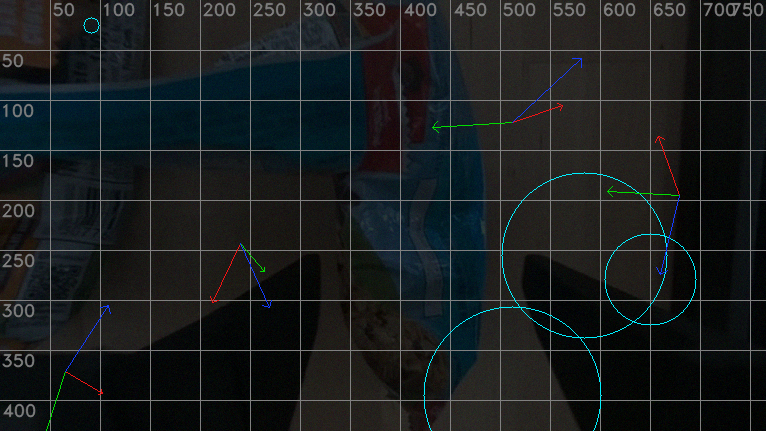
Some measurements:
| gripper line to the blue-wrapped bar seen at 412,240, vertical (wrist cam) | 0.018 meters up |
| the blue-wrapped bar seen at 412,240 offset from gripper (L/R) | 0.004 meters to the left |
